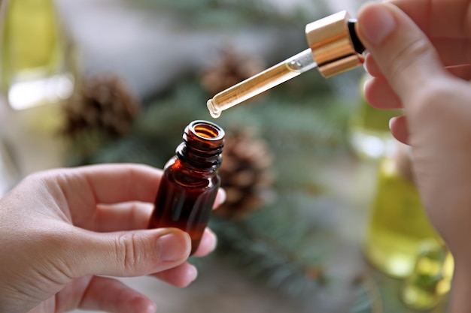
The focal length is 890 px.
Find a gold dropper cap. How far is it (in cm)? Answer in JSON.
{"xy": [333, 43], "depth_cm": 33.1}
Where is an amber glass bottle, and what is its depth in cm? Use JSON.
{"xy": [191, 182], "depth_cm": 35.8}
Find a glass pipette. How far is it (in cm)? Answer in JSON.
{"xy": [319, 55], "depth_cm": 33.4}
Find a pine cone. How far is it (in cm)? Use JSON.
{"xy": [244, 174], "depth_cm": 46.8}
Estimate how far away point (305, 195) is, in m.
0.511
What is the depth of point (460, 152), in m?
0.296
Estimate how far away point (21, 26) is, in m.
0.514
